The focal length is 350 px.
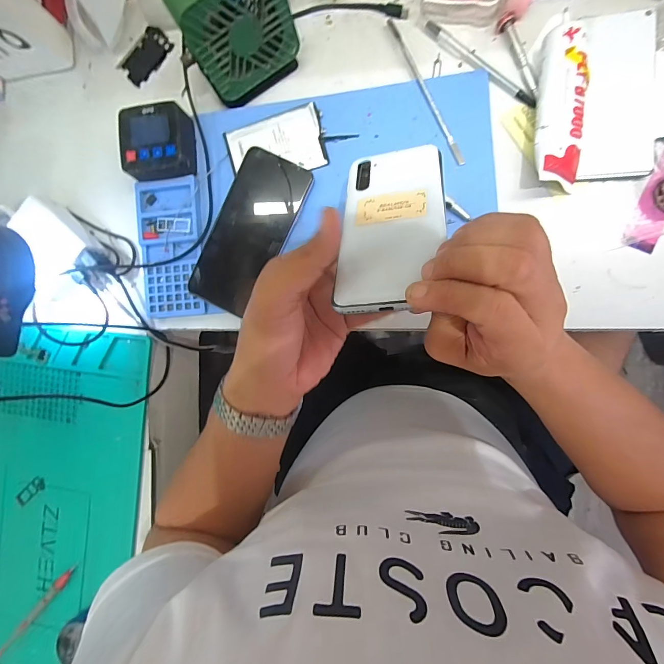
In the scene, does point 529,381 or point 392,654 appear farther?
point 529,381

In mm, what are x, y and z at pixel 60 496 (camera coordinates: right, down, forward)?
(-326, 197, 419)

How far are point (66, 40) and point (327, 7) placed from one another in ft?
0.986

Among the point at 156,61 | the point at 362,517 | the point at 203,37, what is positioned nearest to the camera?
the point at 362,517

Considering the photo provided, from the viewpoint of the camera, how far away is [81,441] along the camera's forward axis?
0.413 m

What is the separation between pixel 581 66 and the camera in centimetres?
31.3

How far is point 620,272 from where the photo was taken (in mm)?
339

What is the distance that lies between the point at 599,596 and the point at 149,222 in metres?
0.489

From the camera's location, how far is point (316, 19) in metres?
0.382

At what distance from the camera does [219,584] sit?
0.702 feet

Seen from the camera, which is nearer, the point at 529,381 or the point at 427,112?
the point at 529,381

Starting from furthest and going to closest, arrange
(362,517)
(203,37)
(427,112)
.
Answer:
(427,112) → (203,37) → (362,517)

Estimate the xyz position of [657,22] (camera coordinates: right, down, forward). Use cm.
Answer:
(30.5, -29.0, 32.8)

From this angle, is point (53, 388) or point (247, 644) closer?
point (247, 644)

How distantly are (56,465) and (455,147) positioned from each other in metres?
0.575

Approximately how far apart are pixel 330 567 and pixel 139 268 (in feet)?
1.184

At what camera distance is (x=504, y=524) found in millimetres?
263

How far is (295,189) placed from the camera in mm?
363

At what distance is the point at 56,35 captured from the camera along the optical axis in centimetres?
39.2

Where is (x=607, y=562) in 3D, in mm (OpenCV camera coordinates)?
(186, 156, 237)

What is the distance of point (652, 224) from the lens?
1.097ft

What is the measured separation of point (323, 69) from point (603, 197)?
31.7cm

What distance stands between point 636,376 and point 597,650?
3.752 feet
